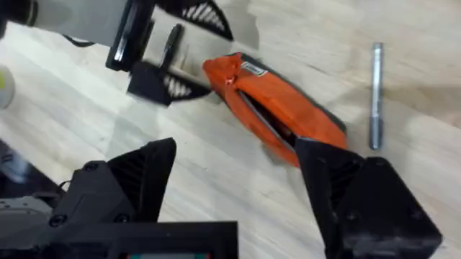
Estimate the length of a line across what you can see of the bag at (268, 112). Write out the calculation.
Actual span: about 8.4 cm
Edge pixels: (253, 133), (292, 83)
Apparent span = sqrt((292 - 253)^2 + (133 - 83)^2) = 63 px
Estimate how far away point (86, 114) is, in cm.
55.6
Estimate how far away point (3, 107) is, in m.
0.645
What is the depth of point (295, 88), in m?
0.394
